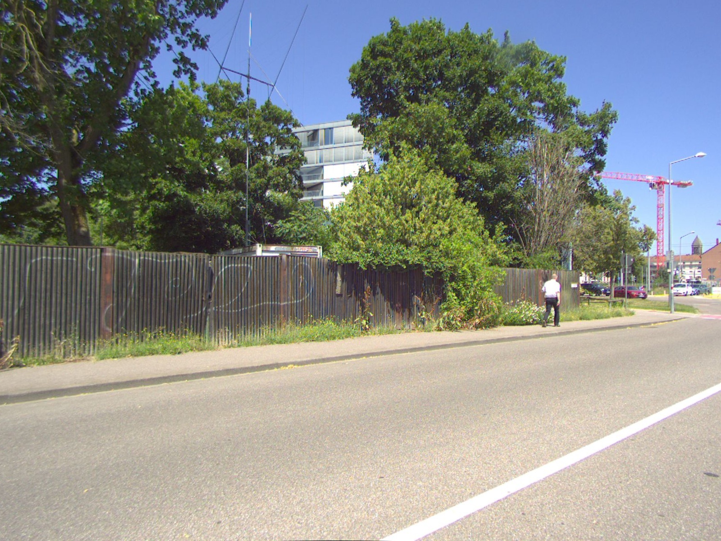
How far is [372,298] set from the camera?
12922 mm

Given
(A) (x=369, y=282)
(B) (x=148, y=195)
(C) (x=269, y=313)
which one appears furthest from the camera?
(B) (x=148, y=195)

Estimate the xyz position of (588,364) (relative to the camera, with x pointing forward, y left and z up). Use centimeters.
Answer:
(835, -418, -167)

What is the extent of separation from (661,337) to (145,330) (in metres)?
13.3

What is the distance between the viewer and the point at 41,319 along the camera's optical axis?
7.84 meters

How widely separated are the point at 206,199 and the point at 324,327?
18.7 metres

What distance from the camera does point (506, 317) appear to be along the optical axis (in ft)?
52.2

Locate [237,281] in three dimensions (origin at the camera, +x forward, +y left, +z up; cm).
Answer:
(1027, 289, -24)

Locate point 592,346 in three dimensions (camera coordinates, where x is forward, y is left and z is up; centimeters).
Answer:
(1064, -541, -172)

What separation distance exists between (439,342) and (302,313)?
11.5 ft

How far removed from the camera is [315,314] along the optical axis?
11605mm

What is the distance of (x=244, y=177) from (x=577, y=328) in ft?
69.9

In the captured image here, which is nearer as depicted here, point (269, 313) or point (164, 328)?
point (164, 328)

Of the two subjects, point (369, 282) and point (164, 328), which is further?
point (369, 282)

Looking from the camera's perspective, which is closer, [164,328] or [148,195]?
[164,328]

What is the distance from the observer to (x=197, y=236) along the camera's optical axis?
3071 centimetres

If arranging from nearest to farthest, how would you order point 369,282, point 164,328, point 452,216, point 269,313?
point 164,328
point 269,313
point 369,282
point 452,216

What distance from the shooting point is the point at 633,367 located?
8.14 metres

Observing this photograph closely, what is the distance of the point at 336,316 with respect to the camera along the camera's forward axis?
478 inches

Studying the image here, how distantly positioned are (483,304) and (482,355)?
230 inches

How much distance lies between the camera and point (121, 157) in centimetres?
1491

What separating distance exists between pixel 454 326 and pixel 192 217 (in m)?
20.0

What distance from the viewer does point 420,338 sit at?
11033 mm
